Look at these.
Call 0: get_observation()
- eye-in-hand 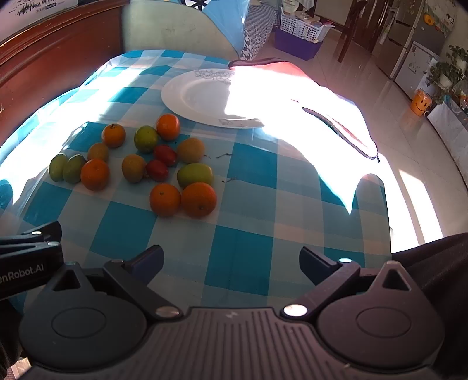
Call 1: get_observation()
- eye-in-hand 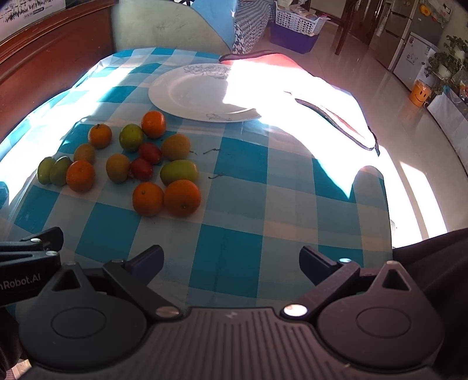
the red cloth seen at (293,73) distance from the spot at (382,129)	40.0 inches
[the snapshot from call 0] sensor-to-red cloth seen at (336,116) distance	12.7 inches
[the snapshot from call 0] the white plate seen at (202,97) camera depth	12.4 inches
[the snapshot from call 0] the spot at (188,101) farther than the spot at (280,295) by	5.1 inches
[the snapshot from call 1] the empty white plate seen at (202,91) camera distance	12.1 inches
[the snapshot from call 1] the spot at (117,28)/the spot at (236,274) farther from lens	the spot at (117,28)
